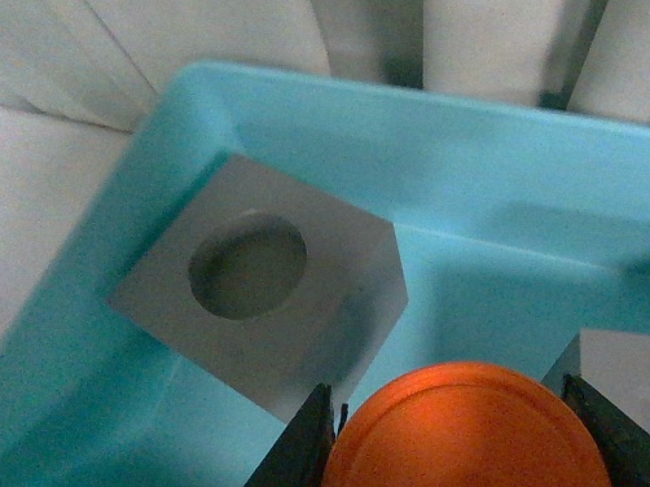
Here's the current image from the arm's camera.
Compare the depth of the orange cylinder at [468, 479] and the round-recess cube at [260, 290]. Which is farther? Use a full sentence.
From the camera's viewpoint, the farther of the orange cylinder at [468, 479] and the round-recess cube at [260, 290] is the round-recess cube.

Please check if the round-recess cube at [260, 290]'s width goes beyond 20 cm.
no

